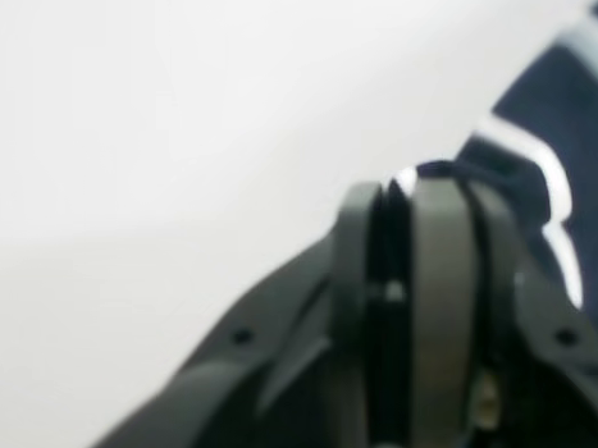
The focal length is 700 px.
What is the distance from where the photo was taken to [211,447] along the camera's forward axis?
69 millimetres

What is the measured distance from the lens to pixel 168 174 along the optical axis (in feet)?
0.667

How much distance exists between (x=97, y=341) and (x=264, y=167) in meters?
0.074

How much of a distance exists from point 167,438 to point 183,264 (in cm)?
13.7

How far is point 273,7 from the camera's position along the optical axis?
0.190 metres

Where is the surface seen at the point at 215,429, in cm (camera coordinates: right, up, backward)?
(-0.8, -2.0, -7.0)

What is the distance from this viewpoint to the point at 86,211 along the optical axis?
0.701ft

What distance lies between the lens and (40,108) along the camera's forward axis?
0.217 m

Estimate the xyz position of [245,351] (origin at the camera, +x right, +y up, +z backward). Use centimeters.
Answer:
(-0.6, -1.5, -8.4)

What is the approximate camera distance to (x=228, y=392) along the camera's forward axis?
0.073 metres

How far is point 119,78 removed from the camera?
8.15 inches

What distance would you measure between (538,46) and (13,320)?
17.2cm

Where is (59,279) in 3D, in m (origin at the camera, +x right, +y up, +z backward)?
(-0.069, -0.017, -0.219)

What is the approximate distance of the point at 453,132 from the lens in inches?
6.85

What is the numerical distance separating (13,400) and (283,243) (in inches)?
4.06

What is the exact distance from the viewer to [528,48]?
16.6 centimetres

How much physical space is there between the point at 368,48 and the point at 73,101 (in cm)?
8.7
